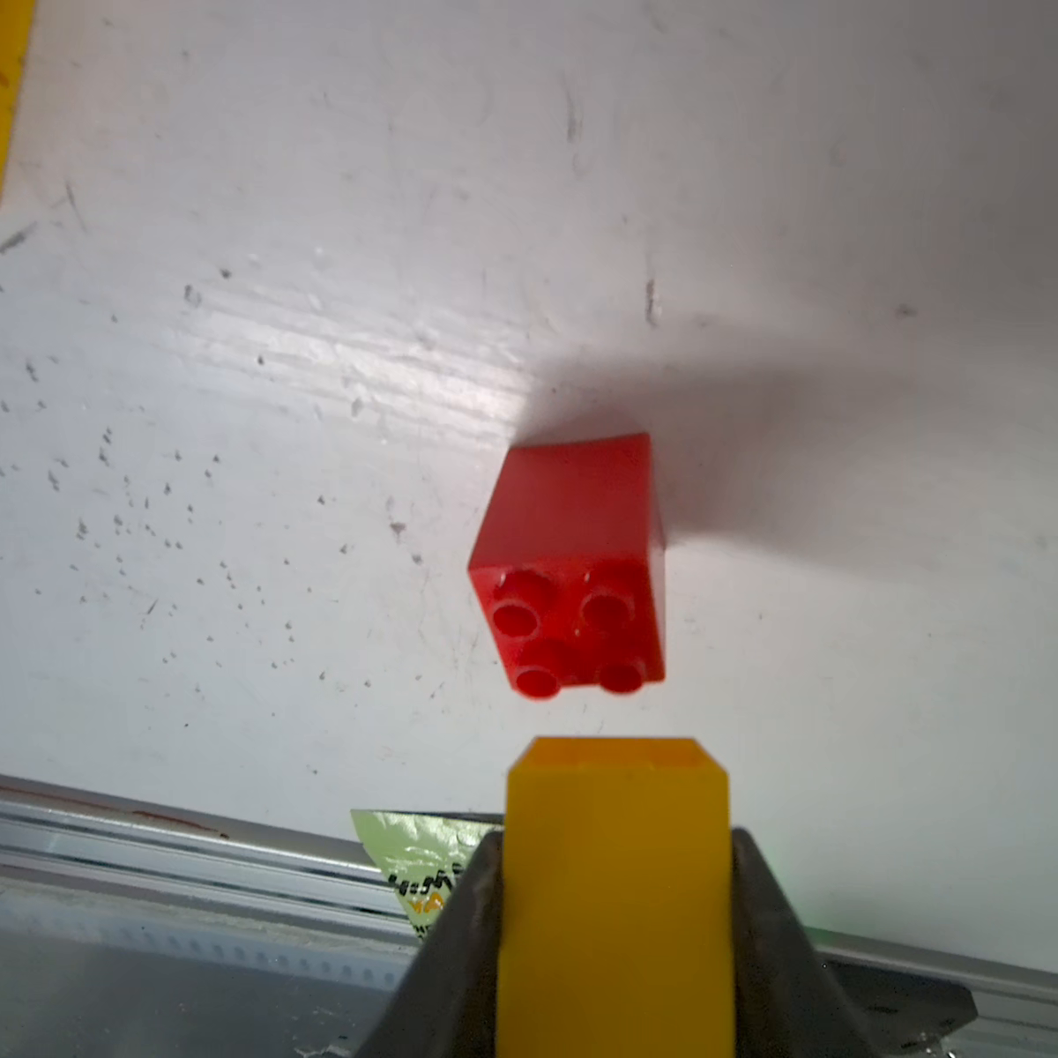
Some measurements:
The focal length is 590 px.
<question>Tell me the width of the red lego brick seen at 564,567 in the real world. (in cm)</question>
<answer>I'd say 3.3 centimeters.</answer>
<question>Estimate the actual length of the red lego brick seen at 564,567. (in cm)</question>
<answer>It's 4.7 centimeters long.</answer>
<question>Depth reading at the red lego brick seen at 564,567? (in cm)</question>
<answer>Looks like 10.2 centimeters.</answer>
